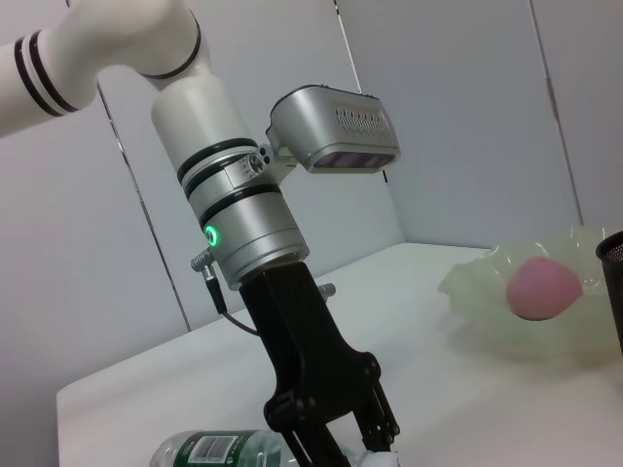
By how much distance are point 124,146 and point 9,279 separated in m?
0.243

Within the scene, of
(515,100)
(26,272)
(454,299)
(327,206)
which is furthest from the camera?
(327,206)

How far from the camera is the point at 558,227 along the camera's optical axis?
715 millimetres

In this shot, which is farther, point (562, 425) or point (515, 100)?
point (515, 100)

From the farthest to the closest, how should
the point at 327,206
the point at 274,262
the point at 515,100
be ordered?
the point at 327,206
the point at 515,100
the point at 274,262

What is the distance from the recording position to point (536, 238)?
0.754 m

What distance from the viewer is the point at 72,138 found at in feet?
2.754

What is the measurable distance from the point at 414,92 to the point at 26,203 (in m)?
0.572

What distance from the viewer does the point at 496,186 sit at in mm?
786

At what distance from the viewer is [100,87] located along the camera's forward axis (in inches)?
33.43

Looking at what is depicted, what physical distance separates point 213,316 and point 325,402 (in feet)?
2.076

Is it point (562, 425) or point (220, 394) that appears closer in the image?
point (562, 425)

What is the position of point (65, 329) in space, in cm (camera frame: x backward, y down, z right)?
(-85.3, 13.6, -36.2)

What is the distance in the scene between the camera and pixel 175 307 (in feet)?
2.989

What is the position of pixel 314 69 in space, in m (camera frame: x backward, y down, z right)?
(-0.970, -0.271, -0.005)

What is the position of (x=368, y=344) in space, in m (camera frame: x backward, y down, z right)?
(-0.635, 0.119, 0.054)

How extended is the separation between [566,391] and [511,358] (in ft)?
0.255

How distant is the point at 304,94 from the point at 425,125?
0.565m

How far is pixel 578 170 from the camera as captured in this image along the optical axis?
25.98 inches

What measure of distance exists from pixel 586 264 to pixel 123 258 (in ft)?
2.047

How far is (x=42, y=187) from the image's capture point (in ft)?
2.721

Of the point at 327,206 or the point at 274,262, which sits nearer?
the point at 274,262

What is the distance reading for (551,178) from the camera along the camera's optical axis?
69.7 centimetres
